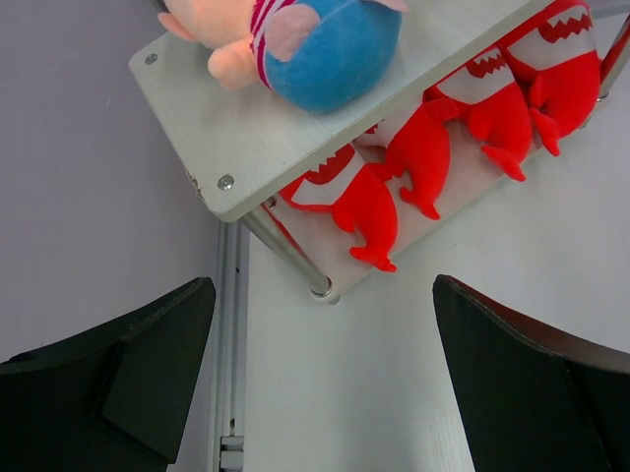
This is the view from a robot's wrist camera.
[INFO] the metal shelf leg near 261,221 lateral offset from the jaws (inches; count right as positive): -1.9
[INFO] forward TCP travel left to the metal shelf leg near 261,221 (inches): 4.9
